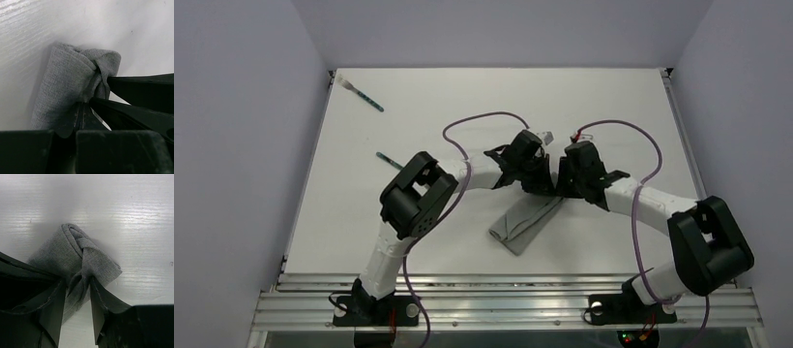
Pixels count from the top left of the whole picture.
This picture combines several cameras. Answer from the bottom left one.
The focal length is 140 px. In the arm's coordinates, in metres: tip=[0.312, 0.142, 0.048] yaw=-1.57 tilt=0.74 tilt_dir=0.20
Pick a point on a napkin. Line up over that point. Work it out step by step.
Napkin: pixel (78, 250)
Where the gripper would land: (78, 278)
Error right in the picture ~ 0.002 m
Error up in the picture ~ 0.032 m
Picture right, in the arm's axes = (cos(yaw), sin(yaw)) = (cos(-1.57), sin(-1.57)) = (0.001, -1.000)
Picture up, in the arm's axes = (-sin(yaw), cos(yaw)) = (1.000, 0.001)
Move = error right * picture right + error up * picture up = 0.002 * (0.001, -1.000) + 0.032 * (1.000, 0.001) = (0.032, -0.002) m
Goal = tip + move = (0.312, 0.142) + (0.032, -0.002) = (0.344, 0.140) m
Distance to move = sqrt(0.032**2 + (-0.002)**2) = 0.032 m
Lined up to begin with (within 0.02 m)? 0.032 >= 0.02, so no
